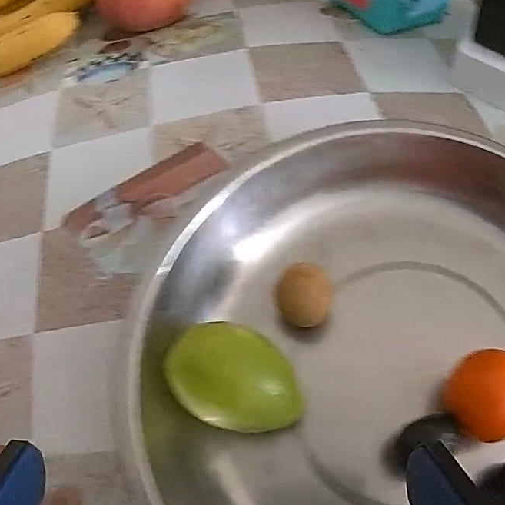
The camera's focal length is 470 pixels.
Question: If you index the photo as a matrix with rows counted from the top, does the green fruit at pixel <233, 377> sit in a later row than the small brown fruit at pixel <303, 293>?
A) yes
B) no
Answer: A) yes

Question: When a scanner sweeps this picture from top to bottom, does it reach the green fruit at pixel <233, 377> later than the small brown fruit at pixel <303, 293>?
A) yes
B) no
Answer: A) yes

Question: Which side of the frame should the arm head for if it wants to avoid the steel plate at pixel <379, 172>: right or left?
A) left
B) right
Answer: A) left

